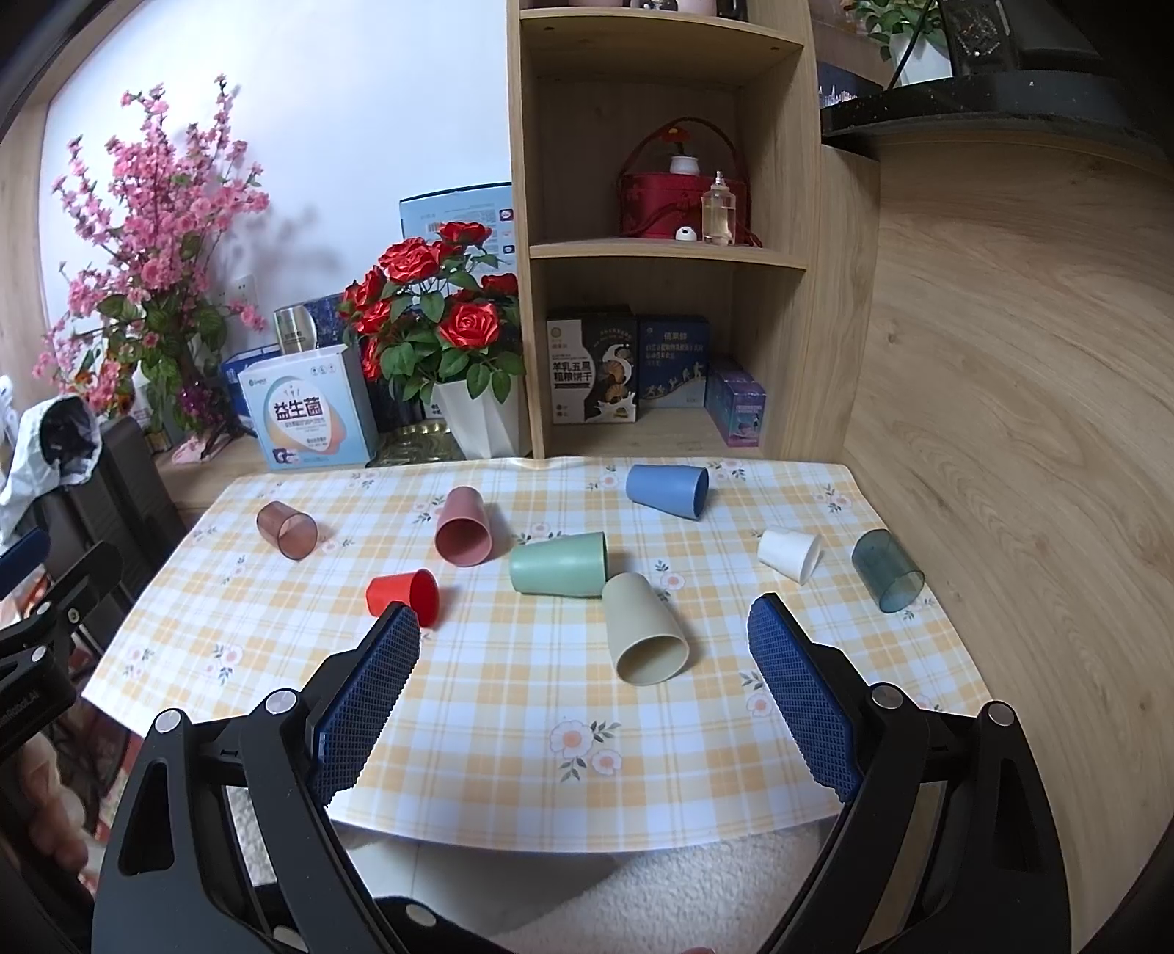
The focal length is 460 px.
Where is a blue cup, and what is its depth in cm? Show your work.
Pixel: (679, 492)
Endpoints: (661, 510), (671, 465)
Span in pixels = √((671 − 661)² + (510 − 465)²) = 46 px
True span ≈ 6.2 cm
Distance from the camera = focal length × true span ÷ span in pixels = 460 × 6.2 ÷ 46 = 62.0 cm
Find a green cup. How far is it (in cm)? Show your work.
Pixel: (564, 564)
Endpoints: (510, 564), (606, 564)
Span in pixels = 606 − 510 = 96 px
True span ≈ 10.6 cm
Distance from the camera = focal length × true span ÷ span in pixels = 460 × 10.6 ÷ 96 = 50.8 cm
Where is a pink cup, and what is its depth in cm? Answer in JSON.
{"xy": [454, 528], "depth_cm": 56.9}
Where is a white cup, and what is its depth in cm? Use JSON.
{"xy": [789, 551], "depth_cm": 49.2}
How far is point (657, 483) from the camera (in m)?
0.611
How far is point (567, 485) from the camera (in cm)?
69.8
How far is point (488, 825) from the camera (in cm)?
28.9
